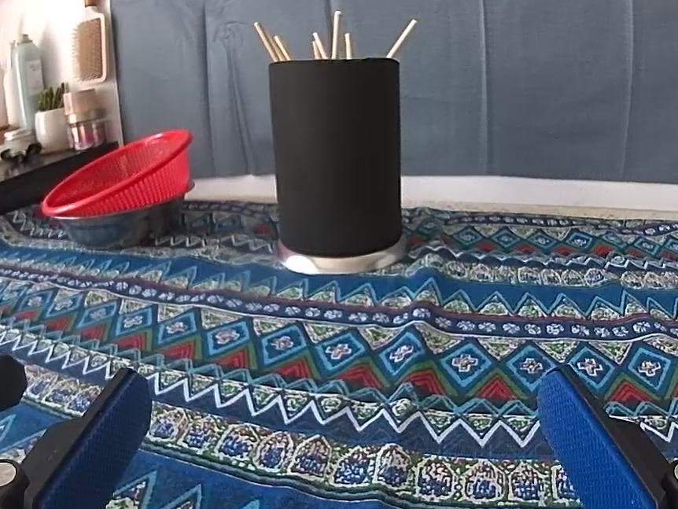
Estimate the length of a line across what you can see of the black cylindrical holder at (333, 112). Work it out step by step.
Physical size ≈ 10.0 cm
Edges: (275, 167), (400, 164)
Size in pixels = √((400 − 275)² + (167 − 164)²) = 125 px
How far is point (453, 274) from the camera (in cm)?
36.0
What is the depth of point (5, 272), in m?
0.398
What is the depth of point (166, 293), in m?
0.353
